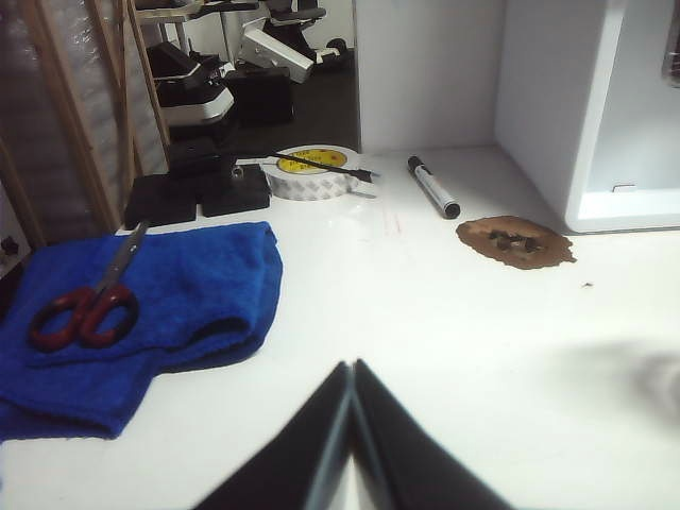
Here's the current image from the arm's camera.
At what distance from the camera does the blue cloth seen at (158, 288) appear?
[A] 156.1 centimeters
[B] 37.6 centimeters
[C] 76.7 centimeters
[B]
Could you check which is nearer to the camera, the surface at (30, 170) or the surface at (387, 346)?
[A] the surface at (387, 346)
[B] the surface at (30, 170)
[A]
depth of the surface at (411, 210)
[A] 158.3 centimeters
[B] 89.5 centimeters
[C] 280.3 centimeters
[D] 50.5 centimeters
[D]
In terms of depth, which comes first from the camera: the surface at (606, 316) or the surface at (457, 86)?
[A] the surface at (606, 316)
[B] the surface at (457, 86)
[A]
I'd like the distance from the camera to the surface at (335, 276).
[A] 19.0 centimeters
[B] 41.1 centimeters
[B]
